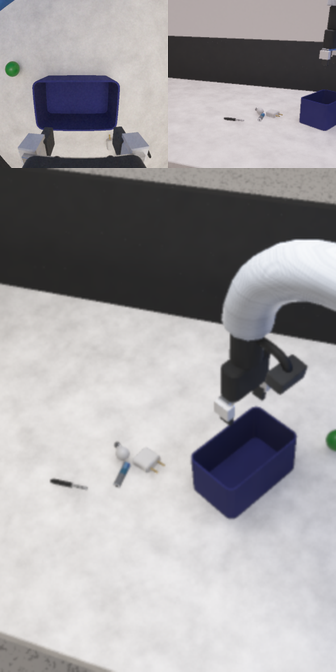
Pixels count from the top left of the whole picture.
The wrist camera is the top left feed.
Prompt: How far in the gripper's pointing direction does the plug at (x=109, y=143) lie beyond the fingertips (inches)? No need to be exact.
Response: 7 in ahead.

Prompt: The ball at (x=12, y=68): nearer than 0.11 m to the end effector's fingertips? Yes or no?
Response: no

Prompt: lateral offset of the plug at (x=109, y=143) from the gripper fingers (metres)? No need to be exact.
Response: Something like 0.07 m right.

